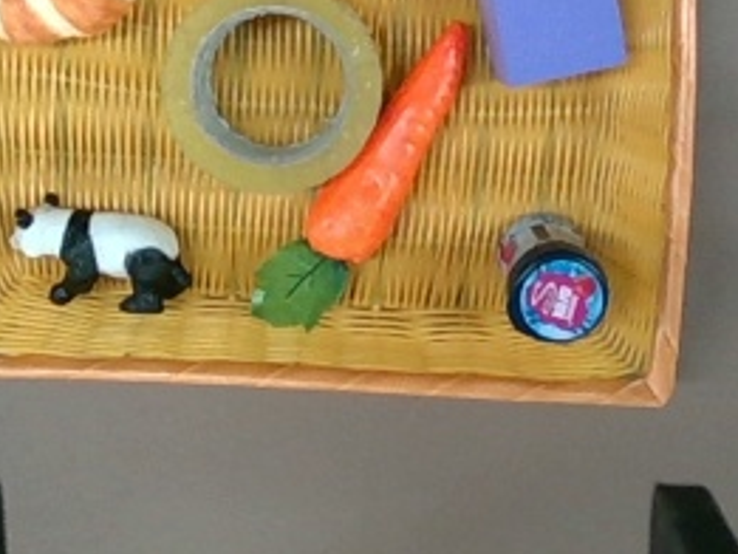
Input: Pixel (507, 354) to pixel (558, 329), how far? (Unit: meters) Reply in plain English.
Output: Pixel (507, 354) and pixel (558, 329) sit about 0.06 meters from each other.
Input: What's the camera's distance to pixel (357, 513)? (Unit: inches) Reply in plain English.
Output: Measured from the camera, pixel (357, 513) is 26 inches away.
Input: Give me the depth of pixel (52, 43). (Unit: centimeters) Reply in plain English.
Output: Pixel (52, 43) lies at roughly 59 centimeters from the camera.
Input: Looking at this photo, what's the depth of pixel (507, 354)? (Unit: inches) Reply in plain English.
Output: From where the picture was taken, pixel (507, 354) is about 23 inches away.
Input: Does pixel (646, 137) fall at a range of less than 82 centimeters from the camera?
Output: yes
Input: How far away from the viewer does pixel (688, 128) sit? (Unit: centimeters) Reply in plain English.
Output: Pixel (688, 128) sits 53 centimeters from the camera.
